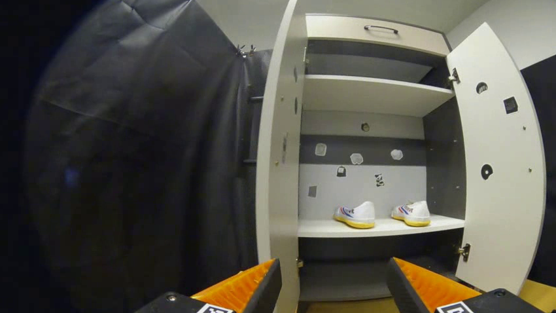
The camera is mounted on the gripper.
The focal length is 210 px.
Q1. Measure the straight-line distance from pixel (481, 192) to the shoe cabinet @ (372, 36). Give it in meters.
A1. 0.58

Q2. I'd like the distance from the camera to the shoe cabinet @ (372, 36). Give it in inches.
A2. 19

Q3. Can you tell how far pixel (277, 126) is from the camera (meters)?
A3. 0.26

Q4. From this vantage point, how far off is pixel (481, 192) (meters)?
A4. 0.30

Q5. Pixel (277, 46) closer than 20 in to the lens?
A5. yes

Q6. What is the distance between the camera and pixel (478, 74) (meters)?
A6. 0.30

